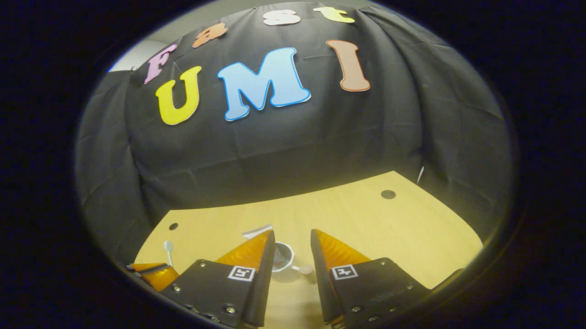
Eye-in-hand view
Q: If I drew a straight line from the desktop @ (389, 224) to the point at (295, 208), how long would it be (inches)? Round it. Digits only.
A: 12
Q: If I drew a straight line from the point at (301, 198) to the point at (310, 211), how long would it be (inches)? Round it. Digits only.
A: 3
Q: If I drew a straight line from the point at (406, 243) to the point at (406, 163), how long would it be (inches)? Round it. Digits only.
A: 21
Q: If I drew a straight line from the point at (214, 104) to the point at (286, 136), how long would it be (inches)? Round it. Digits only.
A: 14
Q: Which is the closer of the two, the desktop @ (389, 224) or the point at (406, 243)?
A: point at (406, 243)
Q: Check whether the point at (214, 104) lies at a greater depth than the point at (406, 163).
A: no
